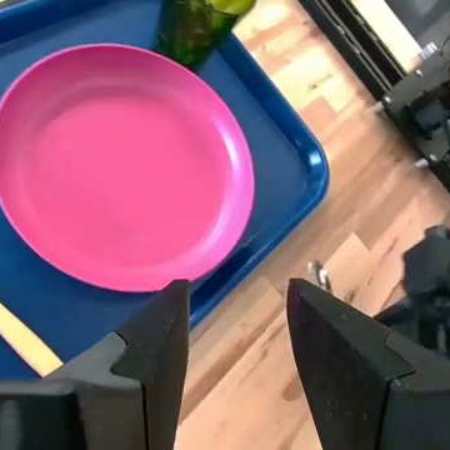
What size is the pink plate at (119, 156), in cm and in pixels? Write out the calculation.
True size: about 25.2 cm
Opposite edges: (6, 91), (235, 244)
Size in pixels = sqrt((235 - 6)^2 + (244 - 91)^2) = 275 px
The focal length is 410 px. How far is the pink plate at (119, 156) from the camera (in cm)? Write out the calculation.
Distance from the camera = focal length * true size / size in pixels = 410 * 25.2 / 275 = 37.6 cm
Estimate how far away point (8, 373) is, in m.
0.325
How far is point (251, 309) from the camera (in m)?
0.433
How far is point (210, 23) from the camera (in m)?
0.394
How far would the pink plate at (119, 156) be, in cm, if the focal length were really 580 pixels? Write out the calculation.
Distance from the camera = focal length * true size / size in pixels = 580 * 25.2 / 275 = 53.1 cm
